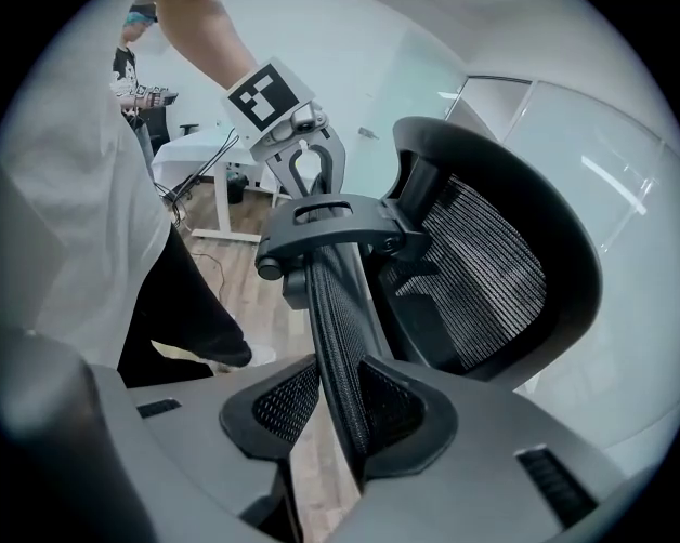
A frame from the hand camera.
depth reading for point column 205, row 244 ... 100.2 centimetres.
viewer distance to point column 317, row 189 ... 23.0 centimetres.
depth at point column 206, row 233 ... 102.9 centimetres.
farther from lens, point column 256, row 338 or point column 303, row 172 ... Point column 303, row 172.
